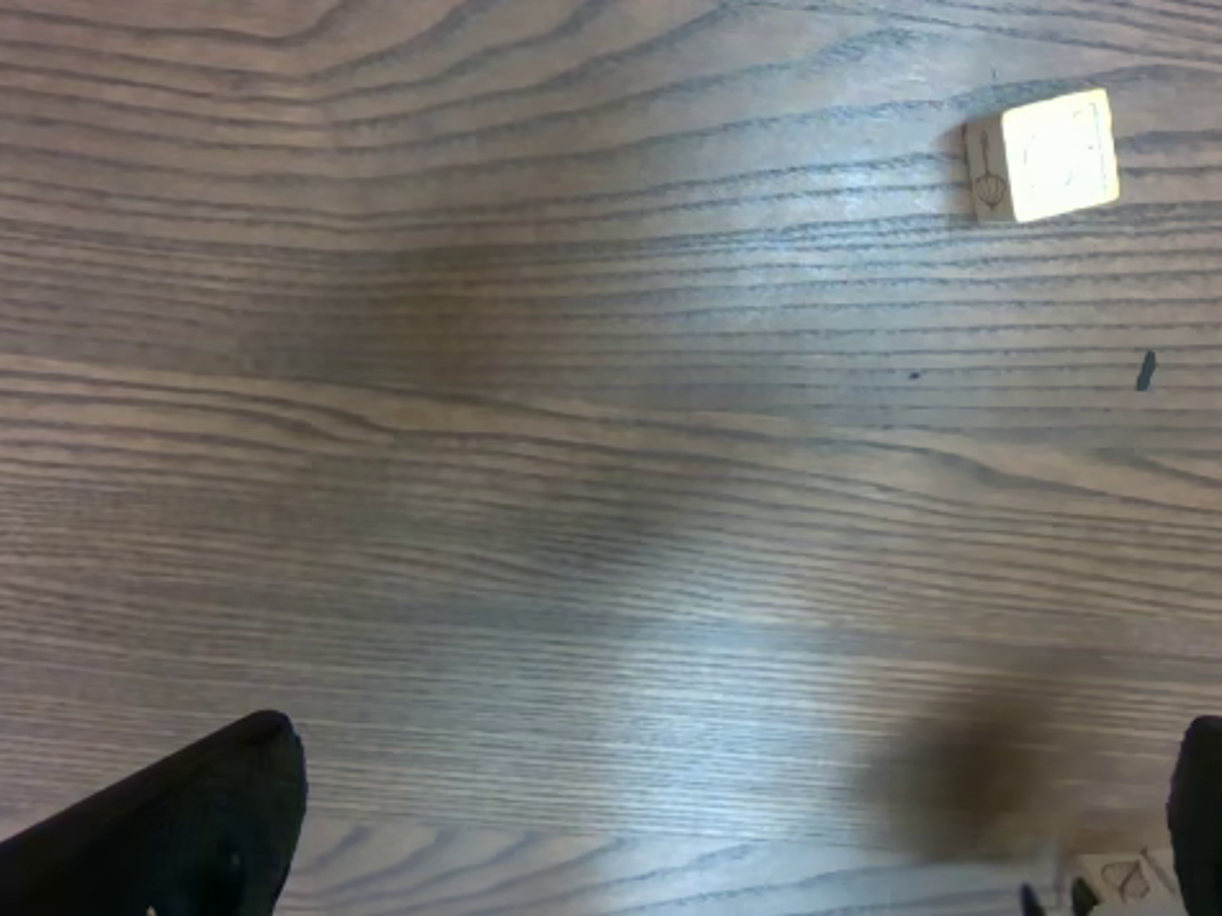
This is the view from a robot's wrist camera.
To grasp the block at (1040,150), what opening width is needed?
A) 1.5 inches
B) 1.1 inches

A) 1.5 inches

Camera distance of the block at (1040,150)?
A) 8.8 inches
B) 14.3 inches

A) 8.8 inches

